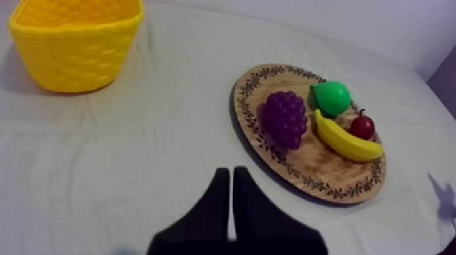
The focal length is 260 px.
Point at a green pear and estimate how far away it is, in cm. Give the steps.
Position in the image: (332, 97)
Edge pixels: (327, 81), (338, 115)
Apparent size = sqrt((338 - 327)^2 + (115 - 81)^2) = 36 px
Actual size ≈ 6.8 cm
Distance = focal length * actual size / apparent size = 260 * 6.8 / 36 = 49.1 cm
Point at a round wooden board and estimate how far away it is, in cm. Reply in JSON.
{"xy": [326, 181], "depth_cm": 37.4}
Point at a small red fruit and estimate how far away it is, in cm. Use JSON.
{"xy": [362, 127], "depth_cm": 45.4}
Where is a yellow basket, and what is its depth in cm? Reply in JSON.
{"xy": [75, 41], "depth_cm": 26.4}
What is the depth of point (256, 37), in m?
0.624
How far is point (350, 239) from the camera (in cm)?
31.8
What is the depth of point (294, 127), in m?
0.372
